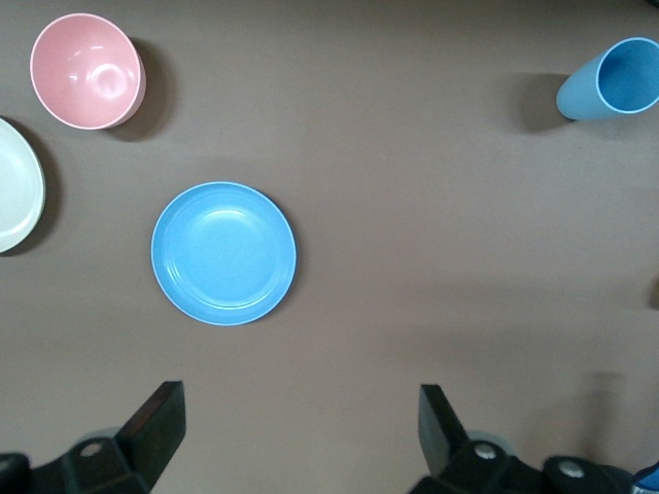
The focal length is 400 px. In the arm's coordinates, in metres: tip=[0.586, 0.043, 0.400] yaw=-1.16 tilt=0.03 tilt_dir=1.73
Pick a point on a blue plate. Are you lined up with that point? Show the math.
Blue plate: pixel (222, 244)
Spot straight below the gripper: (329, 260)
Offset right in the picture ~ -0.149 m
Offset up in the picture ~ 0.024 m
Picture right, in the arm's axes = (cos(yaw), sin(yaw)) = (cos(-1.16), sin(-1.16)) = (0.399, -0.917)
Picture up, in the arm's axes = (-sin(yaw), cos(yaw)) = (0.917, 0.399)
Move = offset right * picture right + offset up * picture up = -0.149 * (0.399, -0.917) + 0.024 * (0.917, 0.399) = (-0.037, 0.146) m
Target = tip + move = (0.586, 0.043) + (-0.037, 0.146) = (0.549, 0.189) m
Length of the move = sqrt((-0.037)**2 + 0.146**2) = 0.151 m
Lined up (within 0.02 m)? 0.151 >= 0.02, so no
